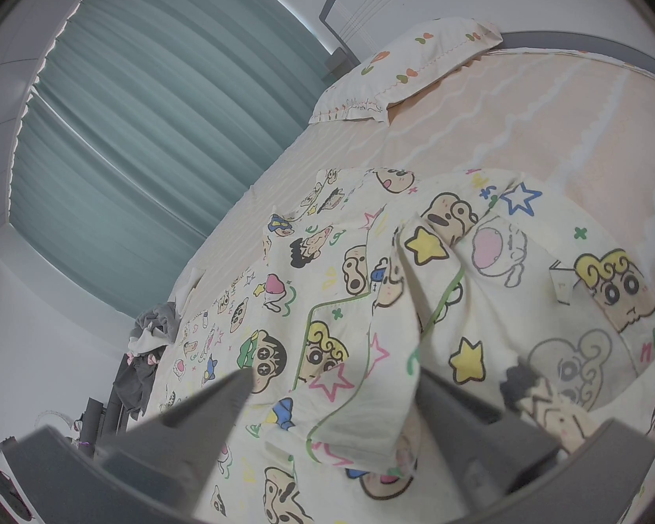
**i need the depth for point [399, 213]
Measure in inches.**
5.8

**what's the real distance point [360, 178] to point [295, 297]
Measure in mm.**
147

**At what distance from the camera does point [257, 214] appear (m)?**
0.555

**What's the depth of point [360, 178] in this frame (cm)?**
21.9

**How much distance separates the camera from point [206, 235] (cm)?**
153.7

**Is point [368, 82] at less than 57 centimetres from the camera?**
yes

